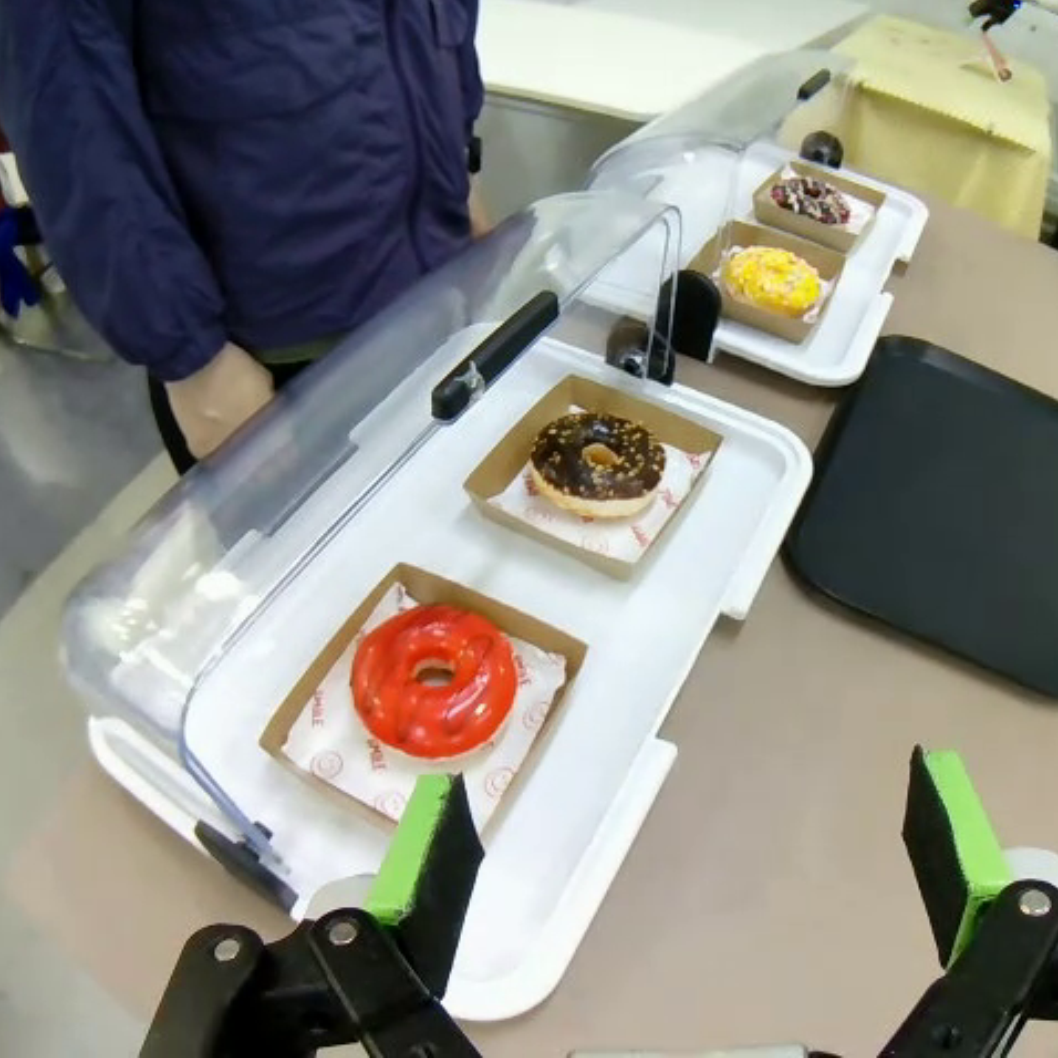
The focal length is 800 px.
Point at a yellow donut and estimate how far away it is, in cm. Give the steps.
Pixel: (769, 277)
Edges: (729, 263), (819, 293)
Apparent size = sqrt((819 - 729)**2 + (293 - 263)**2) = 95 px
Physical size ~ 9.1 cm
Depth = focal length * physical size / apparent size = 800 * 9.1 / 95 = 76.6 cm
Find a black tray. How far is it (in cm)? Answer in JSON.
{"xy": [955, 521], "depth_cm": 59.5}
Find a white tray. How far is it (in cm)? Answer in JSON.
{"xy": [556, 842], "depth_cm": 40.5}
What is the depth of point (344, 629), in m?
0.451
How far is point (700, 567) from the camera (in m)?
0.535
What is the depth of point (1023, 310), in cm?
82.4
